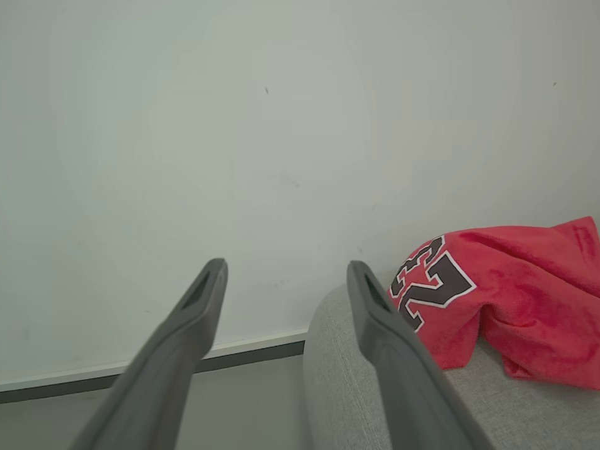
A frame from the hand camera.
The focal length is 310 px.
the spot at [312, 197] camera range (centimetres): 61.1
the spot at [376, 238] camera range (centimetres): 66.2
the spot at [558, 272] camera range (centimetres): 23.2
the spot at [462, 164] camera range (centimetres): 62.6
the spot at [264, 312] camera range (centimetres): 68.7
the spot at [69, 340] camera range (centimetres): 64.4
